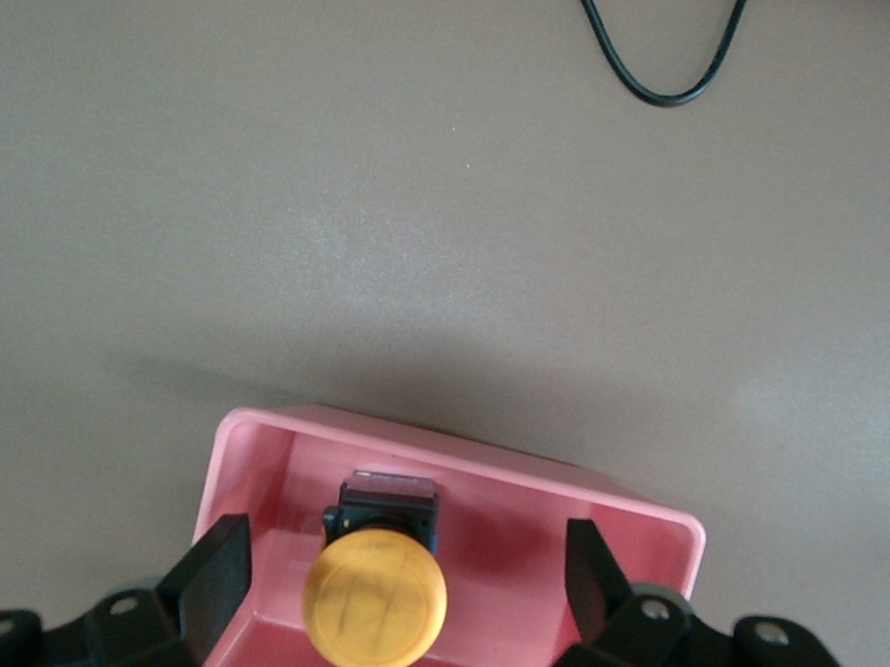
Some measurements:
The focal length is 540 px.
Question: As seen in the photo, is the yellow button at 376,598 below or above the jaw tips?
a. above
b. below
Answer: b.

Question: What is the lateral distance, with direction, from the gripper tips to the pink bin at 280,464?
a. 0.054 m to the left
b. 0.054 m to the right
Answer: a.

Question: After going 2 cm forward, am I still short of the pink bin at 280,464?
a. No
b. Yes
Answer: b.

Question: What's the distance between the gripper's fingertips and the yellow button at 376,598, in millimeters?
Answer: 27 mm

